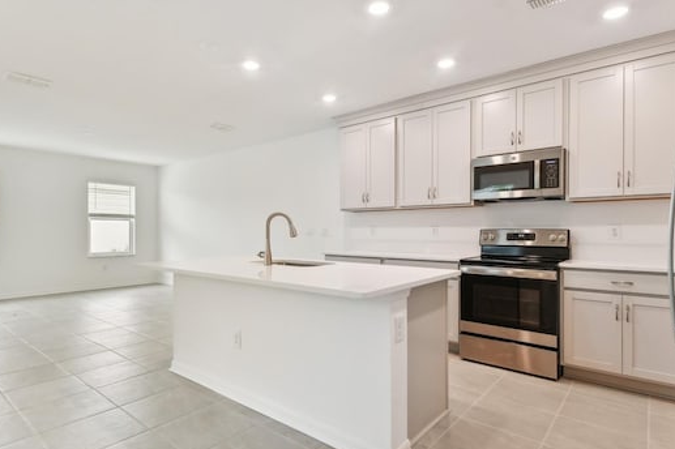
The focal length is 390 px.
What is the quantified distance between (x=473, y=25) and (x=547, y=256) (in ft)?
6.76

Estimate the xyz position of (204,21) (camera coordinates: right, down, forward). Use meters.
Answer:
(-0.91, -1.38, 2.63)

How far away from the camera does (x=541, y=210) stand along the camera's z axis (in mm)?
3689

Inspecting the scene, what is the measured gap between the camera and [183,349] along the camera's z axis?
3132 mm

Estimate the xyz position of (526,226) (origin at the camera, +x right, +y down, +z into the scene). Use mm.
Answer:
(1808, 22, 3757)

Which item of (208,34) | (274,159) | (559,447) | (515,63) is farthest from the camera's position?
(274,159)

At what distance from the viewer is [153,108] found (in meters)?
4.52

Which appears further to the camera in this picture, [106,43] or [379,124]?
[379,124]

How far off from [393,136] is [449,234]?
1.26m

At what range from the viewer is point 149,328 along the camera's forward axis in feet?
15.0

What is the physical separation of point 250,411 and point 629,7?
11.8 ft

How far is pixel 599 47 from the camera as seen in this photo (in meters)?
3.11

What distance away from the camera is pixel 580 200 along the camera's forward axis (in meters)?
3.33

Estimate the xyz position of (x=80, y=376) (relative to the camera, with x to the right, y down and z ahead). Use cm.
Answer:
(-211, 125, 306)

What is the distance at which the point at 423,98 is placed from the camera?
4.12m

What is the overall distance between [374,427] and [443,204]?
2.58 m

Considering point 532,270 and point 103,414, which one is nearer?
point 103,414

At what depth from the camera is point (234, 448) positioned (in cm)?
207

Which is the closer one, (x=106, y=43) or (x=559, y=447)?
(x=559, y=447)

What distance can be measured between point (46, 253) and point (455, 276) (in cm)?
750

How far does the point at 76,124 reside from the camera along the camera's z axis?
515cm

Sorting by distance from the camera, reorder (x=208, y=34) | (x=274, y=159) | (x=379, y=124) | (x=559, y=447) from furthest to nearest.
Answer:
(x=274, y=159), (x=379, y=124), (x=208, y=34), (x=559, y=447)

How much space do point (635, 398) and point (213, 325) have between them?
309cm
